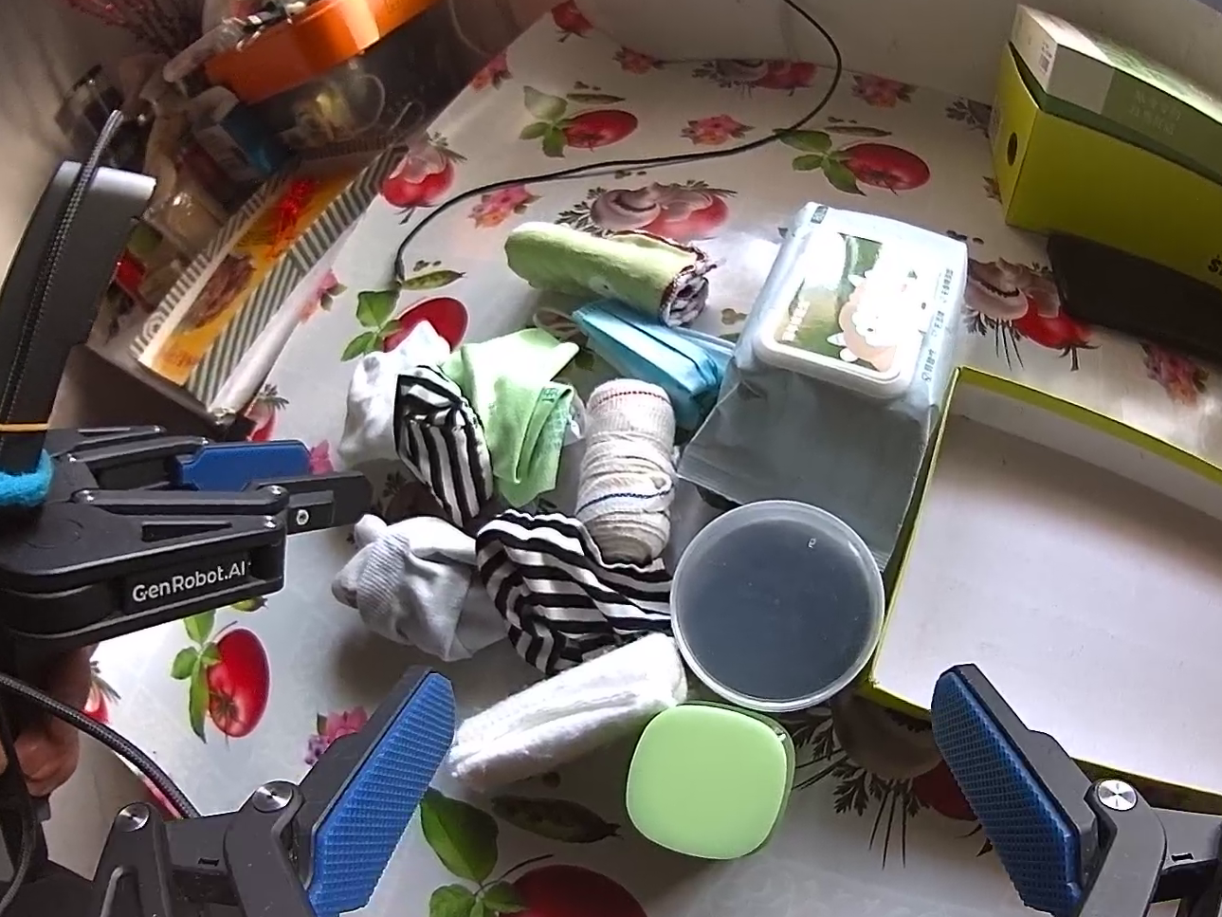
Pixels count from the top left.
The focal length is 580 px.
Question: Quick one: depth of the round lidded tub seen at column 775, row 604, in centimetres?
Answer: I'd estimate 18.8 centimetres.

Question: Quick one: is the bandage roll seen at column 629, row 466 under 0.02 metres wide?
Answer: No

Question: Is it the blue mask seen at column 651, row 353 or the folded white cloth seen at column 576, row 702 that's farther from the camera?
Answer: The blue mask, I'd say.

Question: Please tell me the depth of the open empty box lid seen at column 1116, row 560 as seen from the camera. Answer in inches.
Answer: It's 8.8 inches away.

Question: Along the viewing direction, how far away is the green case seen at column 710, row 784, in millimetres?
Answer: Roughly 162 millimetres.

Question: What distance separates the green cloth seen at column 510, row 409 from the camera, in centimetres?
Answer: Maybe 26.0 centimetres.

